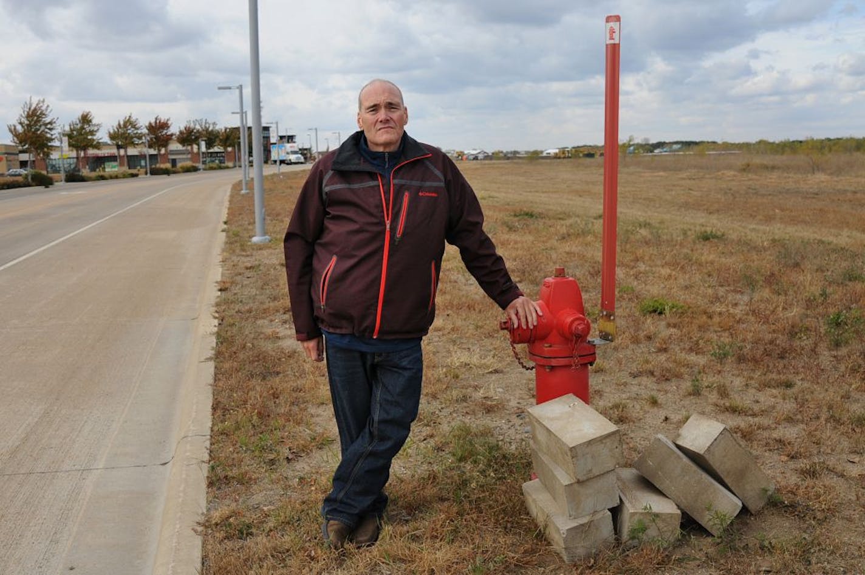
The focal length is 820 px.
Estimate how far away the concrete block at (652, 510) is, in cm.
347.9
